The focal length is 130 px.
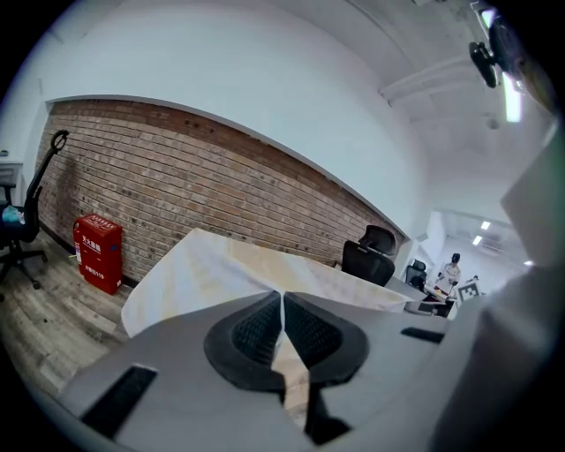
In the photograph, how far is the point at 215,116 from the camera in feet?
2.074

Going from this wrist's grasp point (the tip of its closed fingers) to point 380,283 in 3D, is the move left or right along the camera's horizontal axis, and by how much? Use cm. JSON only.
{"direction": "right", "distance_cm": 69.0}

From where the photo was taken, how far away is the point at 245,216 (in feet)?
3.125

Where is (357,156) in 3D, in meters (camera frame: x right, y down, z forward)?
(0.676, -0.611, 1.017)

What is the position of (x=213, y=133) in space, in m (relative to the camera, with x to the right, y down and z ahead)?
(-0.467, -0.626, 0.747)

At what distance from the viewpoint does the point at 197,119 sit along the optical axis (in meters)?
0.682

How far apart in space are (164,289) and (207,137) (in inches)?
36.53

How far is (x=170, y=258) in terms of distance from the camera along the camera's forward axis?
366mm

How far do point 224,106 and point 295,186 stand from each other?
0.744m

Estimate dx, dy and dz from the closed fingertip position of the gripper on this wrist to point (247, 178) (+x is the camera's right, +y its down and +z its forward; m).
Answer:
(-0.248, -0.383, 0.788)

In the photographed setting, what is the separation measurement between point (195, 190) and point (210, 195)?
110 mm

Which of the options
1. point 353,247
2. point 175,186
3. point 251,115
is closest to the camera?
point 251,115

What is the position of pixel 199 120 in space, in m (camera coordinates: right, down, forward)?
(-0.566, -0.721, 0.688)

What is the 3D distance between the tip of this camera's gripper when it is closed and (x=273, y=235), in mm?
949

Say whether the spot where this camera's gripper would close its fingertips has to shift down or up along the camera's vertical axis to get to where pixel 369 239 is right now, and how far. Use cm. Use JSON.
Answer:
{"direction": "down", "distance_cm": 6.3}

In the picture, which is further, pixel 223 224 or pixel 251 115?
pixel 223 224

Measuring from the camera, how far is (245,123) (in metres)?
0.687

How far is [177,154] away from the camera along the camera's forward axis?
0.701 meters

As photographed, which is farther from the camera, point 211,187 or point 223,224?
point 223,224

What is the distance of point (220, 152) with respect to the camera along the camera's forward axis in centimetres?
79.5

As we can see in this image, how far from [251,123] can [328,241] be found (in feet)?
3.850

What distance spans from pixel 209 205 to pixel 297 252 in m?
0.806

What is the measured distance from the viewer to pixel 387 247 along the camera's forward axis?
841 mm

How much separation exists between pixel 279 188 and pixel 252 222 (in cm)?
32.7

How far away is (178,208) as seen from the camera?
78.1 centimetres

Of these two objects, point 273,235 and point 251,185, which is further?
point 273,235

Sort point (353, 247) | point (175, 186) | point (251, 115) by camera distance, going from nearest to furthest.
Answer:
point (251, 115)
point (175, 186)
point (353, 247)
